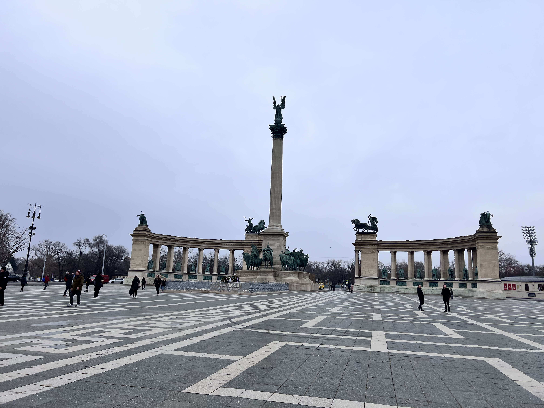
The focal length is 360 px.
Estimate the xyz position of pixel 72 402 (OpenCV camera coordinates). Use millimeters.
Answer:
(-2891, 2889, 5172)

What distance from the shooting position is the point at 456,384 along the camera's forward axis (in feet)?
22.2

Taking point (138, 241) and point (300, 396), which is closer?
point (300, 396)

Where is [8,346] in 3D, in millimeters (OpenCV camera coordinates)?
(-6497, 3499, 8766)

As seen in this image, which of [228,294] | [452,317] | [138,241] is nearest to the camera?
[452,317]

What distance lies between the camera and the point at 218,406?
205 inches

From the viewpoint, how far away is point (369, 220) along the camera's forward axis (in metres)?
79.7

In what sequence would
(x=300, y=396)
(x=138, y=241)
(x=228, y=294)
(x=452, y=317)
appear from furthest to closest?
(x=138, y=241), (x=228, y=294), (x=452, y=317), (x=300, y=396)

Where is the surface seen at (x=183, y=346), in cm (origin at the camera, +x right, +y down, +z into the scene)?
(-236, 380, 949)

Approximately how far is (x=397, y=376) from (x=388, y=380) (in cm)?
43

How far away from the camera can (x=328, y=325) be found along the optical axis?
14805mm

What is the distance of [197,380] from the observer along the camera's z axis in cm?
646

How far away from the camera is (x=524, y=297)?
2854 inches

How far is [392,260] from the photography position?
7544cm

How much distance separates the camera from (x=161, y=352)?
8.73m

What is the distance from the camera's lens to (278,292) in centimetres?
4312

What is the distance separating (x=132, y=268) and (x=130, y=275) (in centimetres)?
132

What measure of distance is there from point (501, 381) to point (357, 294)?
4623 cm

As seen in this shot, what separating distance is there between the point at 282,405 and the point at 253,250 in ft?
156

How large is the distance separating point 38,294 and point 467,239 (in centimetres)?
6523

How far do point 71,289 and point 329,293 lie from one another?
120 ft

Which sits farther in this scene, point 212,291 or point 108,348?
point 212,291

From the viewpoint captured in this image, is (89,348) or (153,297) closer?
(89,348)
